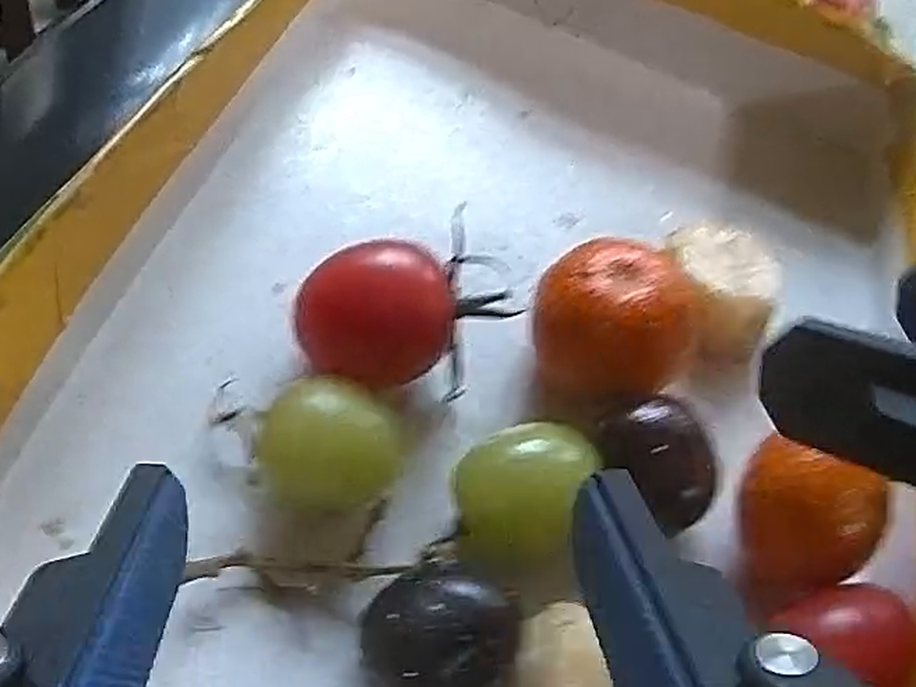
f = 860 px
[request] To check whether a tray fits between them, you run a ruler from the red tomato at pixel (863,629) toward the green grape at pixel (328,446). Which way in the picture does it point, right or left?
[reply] left
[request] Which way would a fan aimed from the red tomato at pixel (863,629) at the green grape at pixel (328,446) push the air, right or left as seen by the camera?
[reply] left
